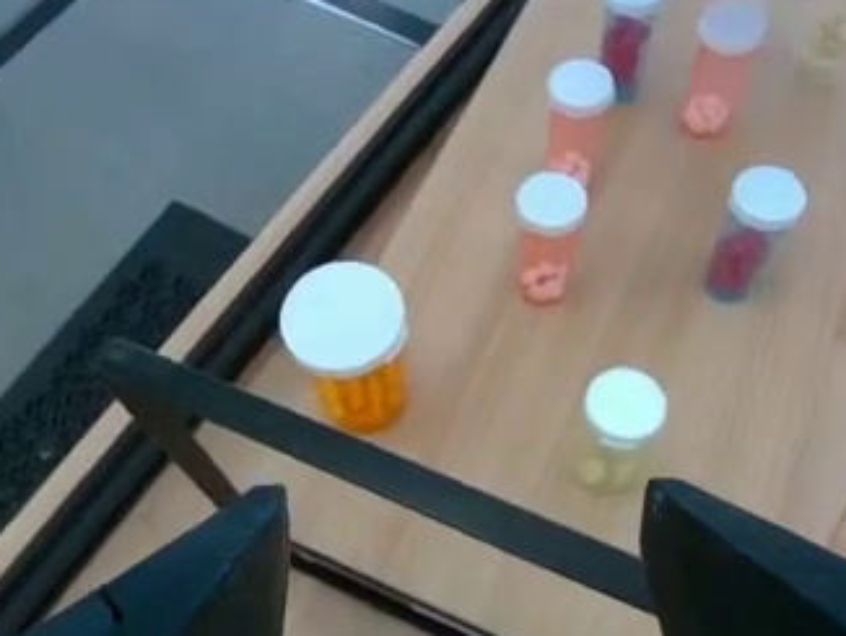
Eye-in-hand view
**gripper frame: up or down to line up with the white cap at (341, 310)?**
It's down.

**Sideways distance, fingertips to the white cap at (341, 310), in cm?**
Just about 2.8 cm left.

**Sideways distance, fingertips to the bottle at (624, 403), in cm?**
Just about 6.9 cm right.

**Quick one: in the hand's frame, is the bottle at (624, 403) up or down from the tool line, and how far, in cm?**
Move 5.0 cm down.

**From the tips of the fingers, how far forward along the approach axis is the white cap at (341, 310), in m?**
Approx. 0.197 m.

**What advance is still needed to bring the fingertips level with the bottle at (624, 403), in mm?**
Still 166 mm.

